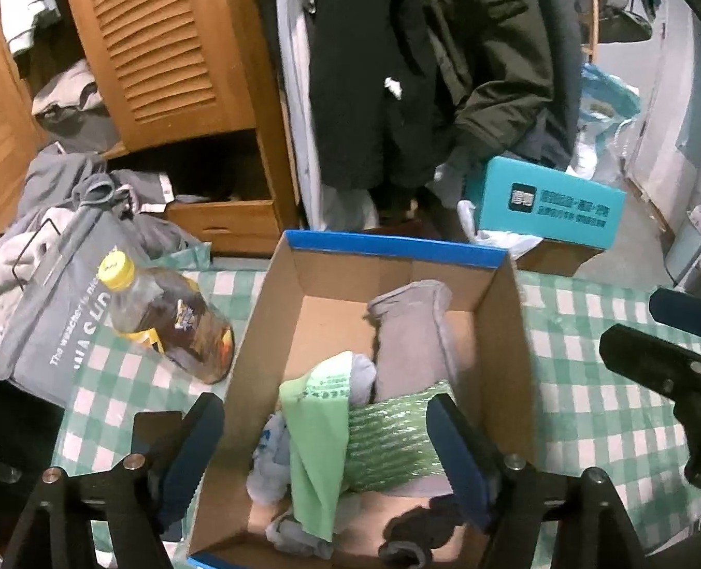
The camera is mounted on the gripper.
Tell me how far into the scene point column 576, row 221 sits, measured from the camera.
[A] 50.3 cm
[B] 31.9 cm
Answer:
A
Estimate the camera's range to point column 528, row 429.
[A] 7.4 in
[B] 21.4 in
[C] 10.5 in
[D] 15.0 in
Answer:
A
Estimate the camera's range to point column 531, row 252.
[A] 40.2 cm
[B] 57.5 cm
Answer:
B
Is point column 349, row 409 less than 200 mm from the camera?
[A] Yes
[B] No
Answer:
B
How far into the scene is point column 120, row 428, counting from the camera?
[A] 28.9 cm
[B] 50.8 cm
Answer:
A
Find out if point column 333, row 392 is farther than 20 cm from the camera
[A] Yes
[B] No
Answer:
A
